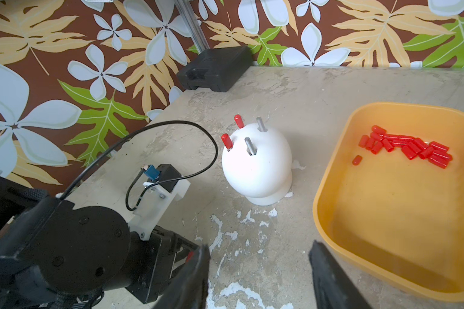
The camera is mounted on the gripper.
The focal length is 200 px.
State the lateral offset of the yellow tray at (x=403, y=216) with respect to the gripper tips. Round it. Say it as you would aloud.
Right by twenty centimetres.
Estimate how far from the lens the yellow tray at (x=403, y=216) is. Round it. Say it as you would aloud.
Twenty-eight centimetres.
